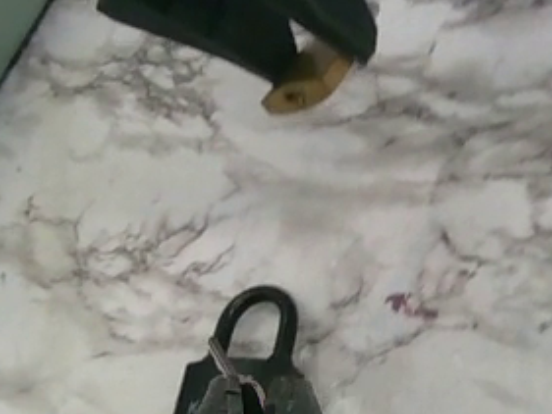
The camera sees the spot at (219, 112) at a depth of 445 mm.
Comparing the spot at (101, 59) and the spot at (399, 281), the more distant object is the spot at (101, 59).
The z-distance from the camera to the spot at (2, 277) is 462 mm.
